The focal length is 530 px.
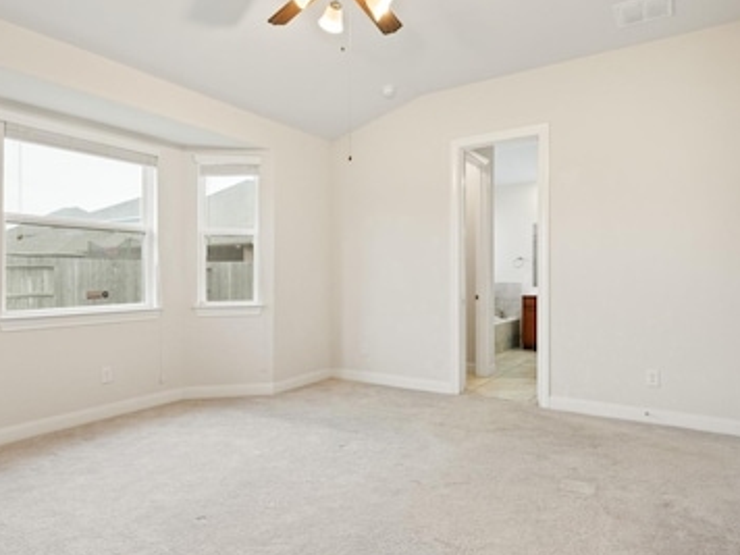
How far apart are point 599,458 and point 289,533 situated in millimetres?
1920

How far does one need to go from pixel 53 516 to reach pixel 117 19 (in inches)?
106

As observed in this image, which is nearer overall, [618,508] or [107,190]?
[618,508]

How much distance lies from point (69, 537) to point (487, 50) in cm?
392

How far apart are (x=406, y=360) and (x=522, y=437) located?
1.63 meters

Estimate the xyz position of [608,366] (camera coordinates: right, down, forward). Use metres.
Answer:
(1.80, 0.67, 4.07)

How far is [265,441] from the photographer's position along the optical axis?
356cm

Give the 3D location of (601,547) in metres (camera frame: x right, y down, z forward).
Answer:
(0.94, 1.09, 2.21)

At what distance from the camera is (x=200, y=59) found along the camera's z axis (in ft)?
12.0

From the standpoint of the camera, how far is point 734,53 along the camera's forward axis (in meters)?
3.51

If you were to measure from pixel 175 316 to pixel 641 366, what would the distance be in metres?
3.73

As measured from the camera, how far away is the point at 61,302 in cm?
395

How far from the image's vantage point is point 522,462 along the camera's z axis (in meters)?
3.17

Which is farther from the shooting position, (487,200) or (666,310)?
(487,200)

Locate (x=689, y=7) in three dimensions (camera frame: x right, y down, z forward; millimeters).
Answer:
(2017, -1713, 3320)

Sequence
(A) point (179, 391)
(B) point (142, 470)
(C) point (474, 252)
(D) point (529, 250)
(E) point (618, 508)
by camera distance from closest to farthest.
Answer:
(E) point (618, 508)
(B) point (142, 470)
(A) point (179, 391)
(C) point (474, 252)
(D) point (529, 250)

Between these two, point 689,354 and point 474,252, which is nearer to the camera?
point 689,354

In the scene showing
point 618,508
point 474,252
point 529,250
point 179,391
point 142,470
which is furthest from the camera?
point 529,250

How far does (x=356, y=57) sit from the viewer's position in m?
4.03

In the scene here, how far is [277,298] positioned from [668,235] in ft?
10.5

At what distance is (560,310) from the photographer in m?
4.23

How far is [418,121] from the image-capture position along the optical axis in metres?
4.95

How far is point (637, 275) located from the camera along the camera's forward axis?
3.92 metres
